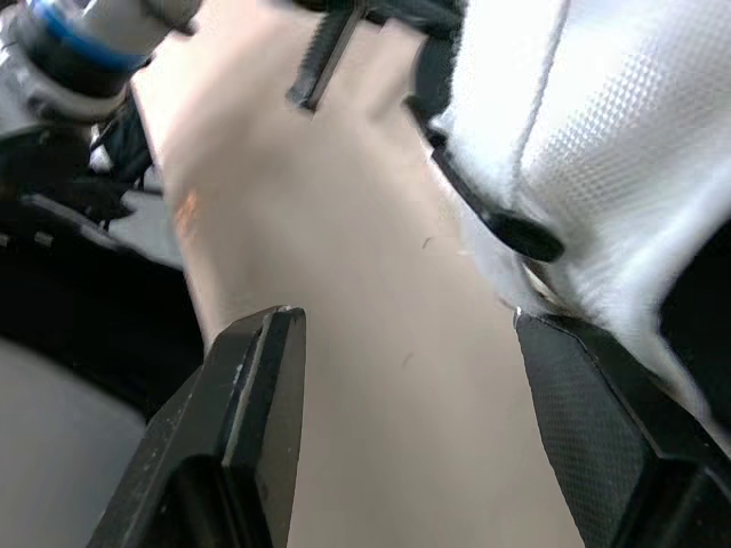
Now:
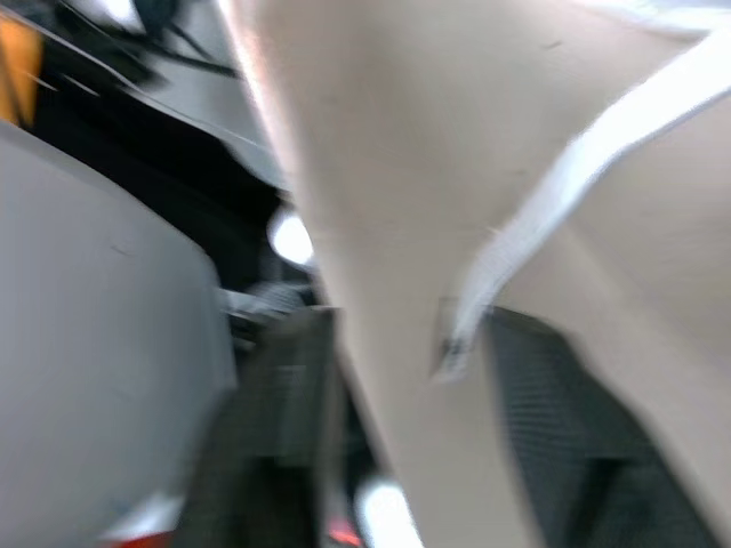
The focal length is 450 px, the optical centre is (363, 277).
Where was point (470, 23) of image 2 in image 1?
[338, 234]
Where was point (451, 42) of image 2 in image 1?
[325, 250]
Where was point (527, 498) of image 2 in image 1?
on the gripper
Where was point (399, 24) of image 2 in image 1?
[286, 228]
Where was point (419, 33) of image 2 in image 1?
[301, 238]
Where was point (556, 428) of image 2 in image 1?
on the gripper
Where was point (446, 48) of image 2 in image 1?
[321, 254]
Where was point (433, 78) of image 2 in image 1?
[313, 280]
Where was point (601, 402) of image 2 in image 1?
on the gripper
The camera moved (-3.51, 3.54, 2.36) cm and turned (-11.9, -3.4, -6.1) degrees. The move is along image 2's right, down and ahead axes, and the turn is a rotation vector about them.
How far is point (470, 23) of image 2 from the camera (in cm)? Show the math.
Same point in image 1: (338, 234)
Lens distortion: small
Without the rotation = (338, 234) rotated by (11.9, 3.4, 6.1) degrees = (374, 135)
Disparity in y = 135 - 23 = 112 px
Pixels from centre = 135 - 277 = -142 px
Depth = (focal length * move down - pixels from centre * move ahead) / disparity = (450 * 3.54 - (-142) * 2.36) / 112 = (1593 - (-335.12)) / 112 = 1928.12 / 112 = 17.2 cm
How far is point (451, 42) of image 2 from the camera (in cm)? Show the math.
Same point in image 1: (325, 250)
Lens distortion: small
Without the rotation = (325, 250) rotated by (11.9, 3.4, 6.1) degrees = (359, 151)
Disparity in y = 151 - 42 = 109 px
Pixels from centre = 151 - 277 = -126 px
Depth = (focal length * move down - pixels from centre * move ahead) / disparity = (450 * 3.54 - (-126) * 2.36) / 109 = (1593 - (-297.36)) / 109 = 1890.36 / 109 = 17.3 cm
